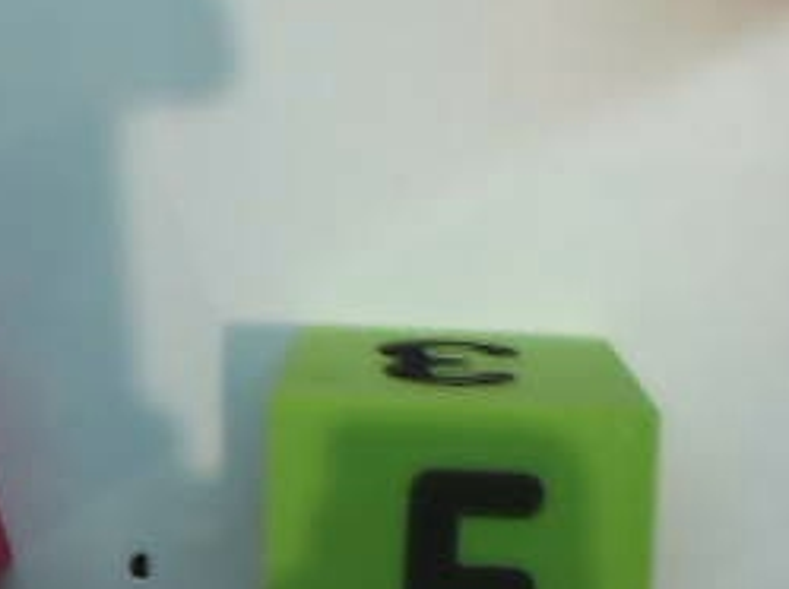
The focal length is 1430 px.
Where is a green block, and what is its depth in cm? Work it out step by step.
Location: (457, 476)
Opposite edges: (267, 558), (650, 572)
Size in pixels = √((650 - 267)² + (572 - 558)²) = 383 px
Real size ≈ 4.8 cm
Depth = focal length × real size / size in pixels = 1430 × 4.8 / 383 = 17.9 cm
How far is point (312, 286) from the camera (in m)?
0.229
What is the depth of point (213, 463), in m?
0.231
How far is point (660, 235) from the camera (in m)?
0.226
